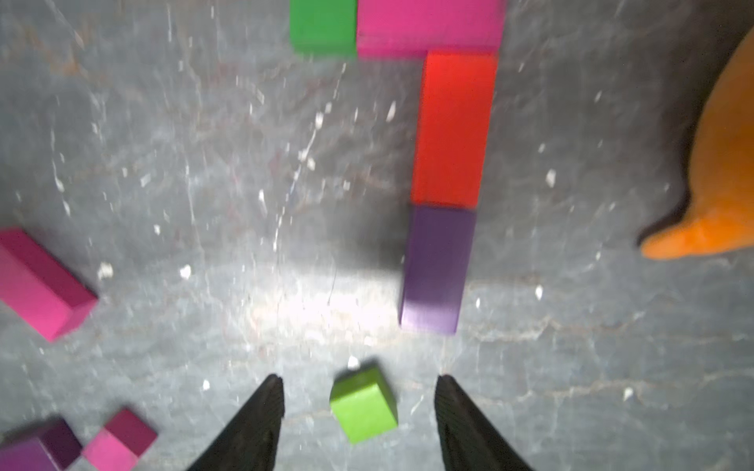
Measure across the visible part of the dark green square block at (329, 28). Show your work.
Physical size ≈ 2.9 cm
Opposite edges: (289, 28), (355, 28)
Size in the image = 355 - 289 = 66 px
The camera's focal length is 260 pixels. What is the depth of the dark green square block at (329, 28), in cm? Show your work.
Distance from the camera = focal length · physical size / size in the image = 260 · 2.9 / 66 = 11.4 cm
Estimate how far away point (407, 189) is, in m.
0.139
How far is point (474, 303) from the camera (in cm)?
14.9
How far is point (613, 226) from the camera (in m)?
0.136
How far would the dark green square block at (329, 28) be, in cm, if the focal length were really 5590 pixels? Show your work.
Distance from the camera = focal length · physical size / size in the image = 5590 · 2.9 / 66 = 245.6 cm
